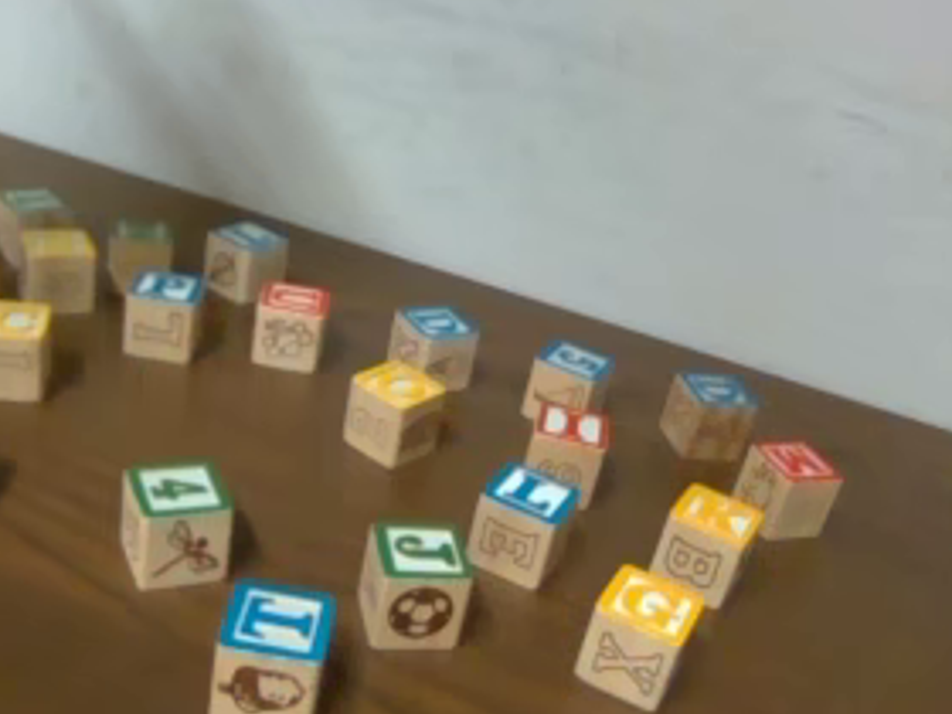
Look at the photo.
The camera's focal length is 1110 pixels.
Suppose the blue-edged cube at 273,634 and the yellow-faced cube at 644,617 switched positions. On which side of the yellow-faced cube at 644,617 would the blue-edged cube at 273,634 then be, right or left? right
From the camera's view, which of right or left makes the statement 'the yellow-faced cube at 644,617 lies to the ___ of the blue-edged cube at 273,634' untrue? left
